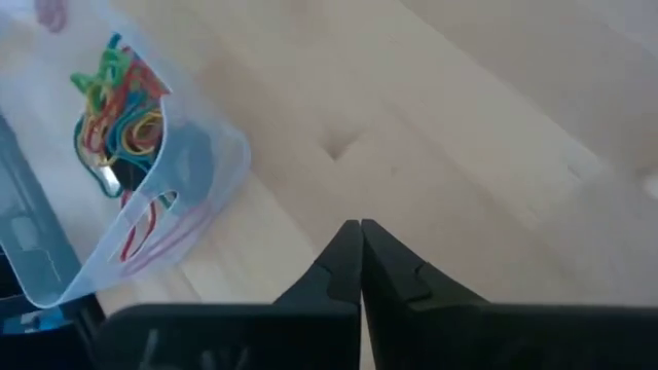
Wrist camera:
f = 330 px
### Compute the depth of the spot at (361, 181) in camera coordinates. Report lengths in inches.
7.8 in

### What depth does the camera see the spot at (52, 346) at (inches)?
11.4 in

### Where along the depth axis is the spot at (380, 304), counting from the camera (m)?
0.078 m

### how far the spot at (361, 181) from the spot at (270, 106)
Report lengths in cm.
8.3 cm

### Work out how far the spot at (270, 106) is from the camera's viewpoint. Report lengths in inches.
8.9 in

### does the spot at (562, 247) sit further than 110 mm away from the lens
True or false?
true

